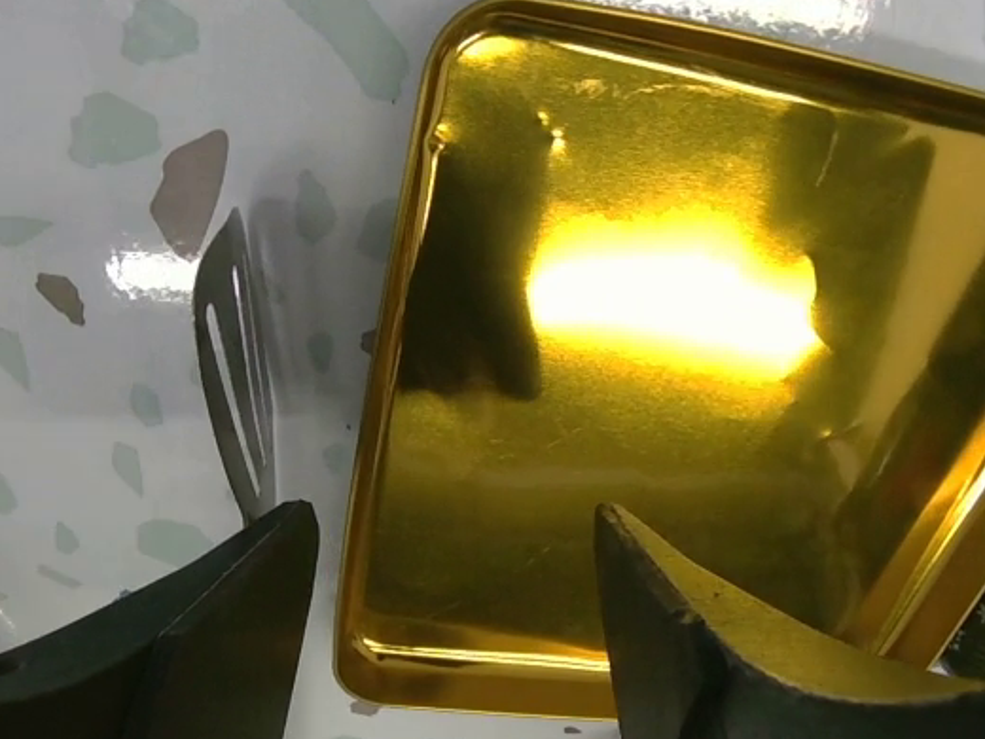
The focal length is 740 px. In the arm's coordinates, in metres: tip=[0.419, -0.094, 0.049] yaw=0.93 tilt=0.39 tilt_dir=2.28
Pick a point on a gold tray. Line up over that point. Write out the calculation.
Gold tray: pixel (739, 288)
Spot straight below the gripper: (445, 433)
Error right in the picture ~ 0.067 m
Error up in the picture ~ 0.035 m
Picture right, in the arm's axes = (cos(yaw), sin(yaw)) = (cos(0.93), sin(0.93)) = (0.598, 0.802)
Picture up, in the arm's axes = (-sin(yaw), cos(yaw)) = (-0.802, 0.598)
Move = error right * picture right + error up * picture up = 0.067 * (0.598, 0.802) + 0.035 * (-0.802, 0.598) = (0.012, 0.075) m
Target = tip + move = (0.419, -0.094) + (0.012, 0.075) = (0.431, -0.019) m
Length of the move = sqrt(0.012**2 + 0.075**2) = 0.076 m
Lined up to begin with (within 0.02 m)? 0.076 >= 0.02, so no
